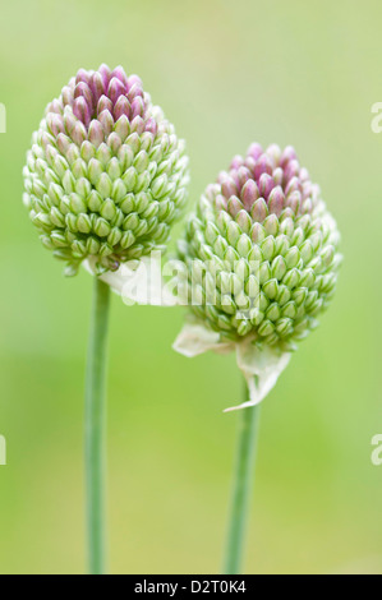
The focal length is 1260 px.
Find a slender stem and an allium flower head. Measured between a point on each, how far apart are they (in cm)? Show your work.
Slender stem: pixel (97, 425), depth: about 20.1 cm
Allium flower head: pixel (104, 172), depth: about 19.5 cm
Offset in the image plane: about 4.0 cm
Depth offset = 20.1 - 19.5 = 0.6 cm
Total distance = sqrt(offset in the image plane^2 + depth offset^2) = sqrt(4.0^2 + 0.6^2) = 4.0 cm
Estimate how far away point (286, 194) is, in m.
0.206
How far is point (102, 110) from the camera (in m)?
0.196
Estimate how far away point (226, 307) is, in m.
0.201
